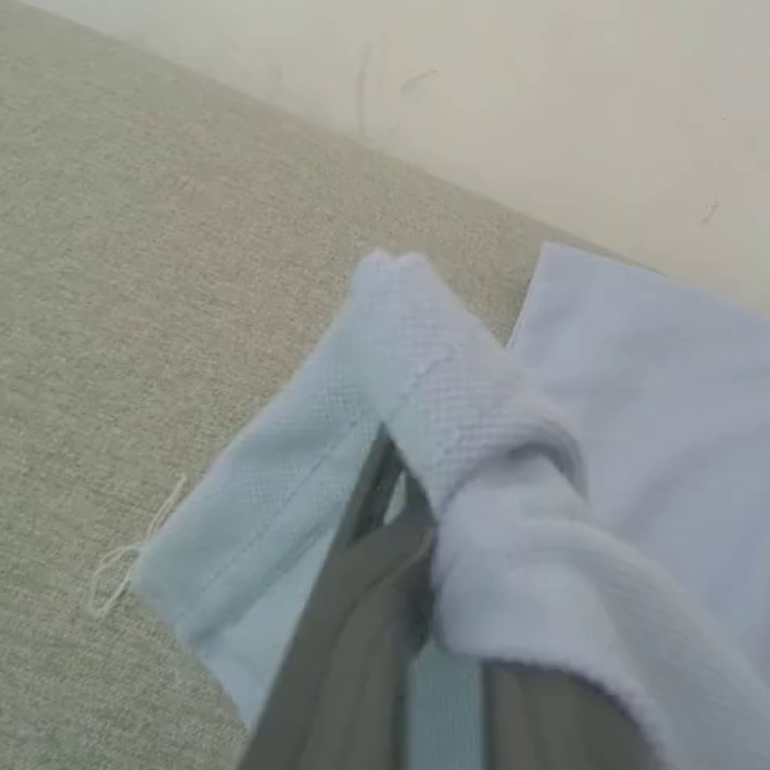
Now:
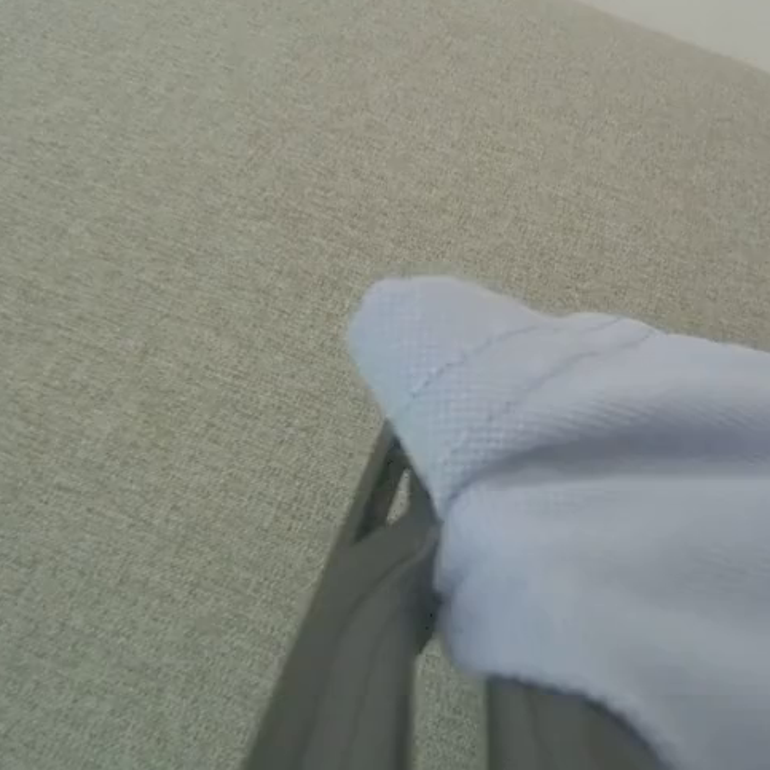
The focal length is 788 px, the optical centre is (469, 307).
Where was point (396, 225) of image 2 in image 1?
[69, 390]
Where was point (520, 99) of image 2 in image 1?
[250, 247]
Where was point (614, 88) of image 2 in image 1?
[356, 236]
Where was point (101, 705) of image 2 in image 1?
out of view
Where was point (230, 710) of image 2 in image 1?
out of view
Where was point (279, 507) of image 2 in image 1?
out of view
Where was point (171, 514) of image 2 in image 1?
out of view
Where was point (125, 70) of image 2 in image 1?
out of view
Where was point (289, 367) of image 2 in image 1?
out of view
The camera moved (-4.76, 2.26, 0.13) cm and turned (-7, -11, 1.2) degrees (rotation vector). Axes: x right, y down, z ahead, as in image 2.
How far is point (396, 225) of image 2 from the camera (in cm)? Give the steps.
Match in image 1: (69, 390)
Lens distortion: small
With the camera's turn undone = (69, 390) rotated by (7, 11, -1.2) degrees = (247, 297)
Parallax in x = 247 - 396 = -149 px
Pixels from centre = 247 - 469 = -222 px
Depth = (focal length * move right - pixels from centre * move ahead) / parallax = (788 * (-4.76) - (-222) * 0.13) / (-149) = (-3750.88 - (-28.86)) / (-149) = -3722.02 / (-149) = 25.0 cm
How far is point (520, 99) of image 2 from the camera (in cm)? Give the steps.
Match in image 1: (250, 247)
Lens distortion: small
With the camera's turn undone = (250, 247) rotated by (7, 11, -1.2) degrees = (402, 155)
Parallax in x = 402 - 520 = -118 px
Pixels from centre = 402 - 469 = -67 px
Depth = (focal length * move right - pixels from centre * move ahead) / parallax = (788 * (-4.76) - (-67) * 0.13) / (-118) = (-3750.88 - (-8.71)) / (-118) = -3742.17 / (-118) = 31.7 cm
